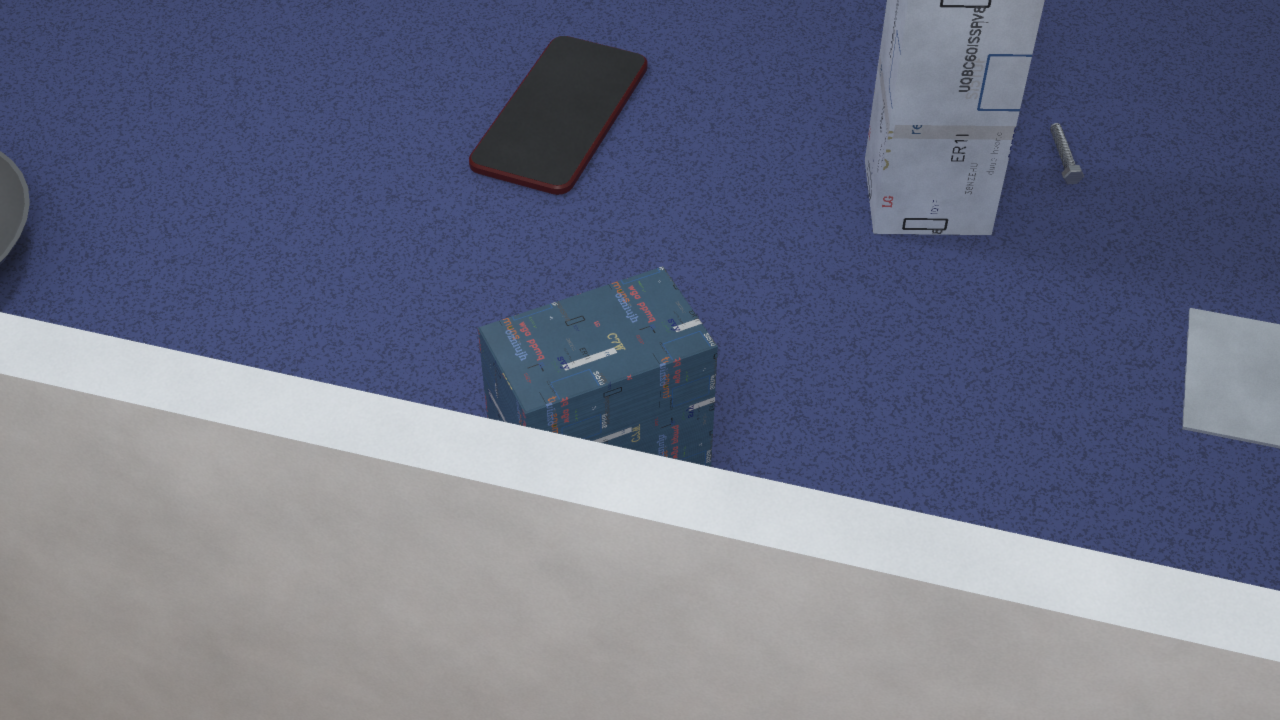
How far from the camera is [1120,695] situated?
0.396 metres

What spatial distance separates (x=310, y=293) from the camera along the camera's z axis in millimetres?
1011

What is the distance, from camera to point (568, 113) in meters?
1.116

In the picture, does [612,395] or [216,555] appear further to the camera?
[612,395]

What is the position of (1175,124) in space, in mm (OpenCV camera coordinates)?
(373, -164, 1123)

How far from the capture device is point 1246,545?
2.898 feet

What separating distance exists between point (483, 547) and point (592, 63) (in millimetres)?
774

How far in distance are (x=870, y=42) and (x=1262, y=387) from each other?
0.393m

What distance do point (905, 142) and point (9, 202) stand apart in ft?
1.875

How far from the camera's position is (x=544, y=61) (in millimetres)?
1155

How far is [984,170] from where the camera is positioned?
100.5 centimetres

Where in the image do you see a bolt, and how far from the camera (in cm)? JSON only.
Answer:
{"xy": [1066, 156], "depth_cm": 108.5}

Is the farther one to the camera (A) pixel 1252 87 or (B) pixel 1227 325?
(A) pixel 1252 87

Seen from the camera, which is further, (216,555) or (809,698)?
(216,555)

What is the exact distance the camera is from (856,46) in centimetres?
118.1

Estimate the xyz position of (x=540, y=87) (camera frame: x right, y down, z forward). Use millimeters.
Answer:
(-70, -192, 1136)

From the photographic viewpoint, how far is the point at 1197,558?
0.878m

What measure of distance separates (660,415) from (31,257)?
48.4cm
